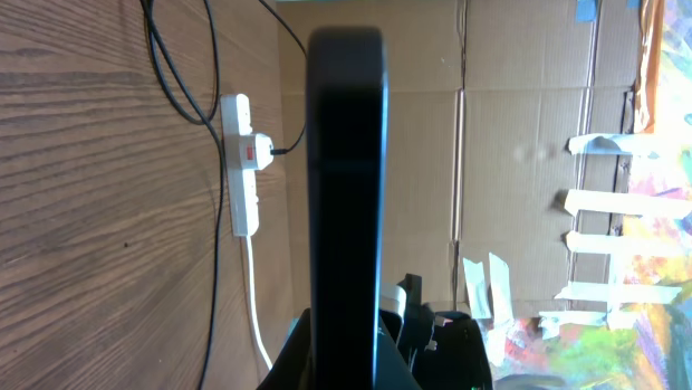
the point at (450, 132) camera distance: 0.904 metres
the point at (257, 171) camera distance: 0.664 metres
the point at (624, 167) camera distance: 0.909 metres
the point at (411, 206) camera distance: 0.940 metres
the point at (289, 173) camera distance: 0.937 metres
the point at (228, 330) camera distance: 0.509 metres
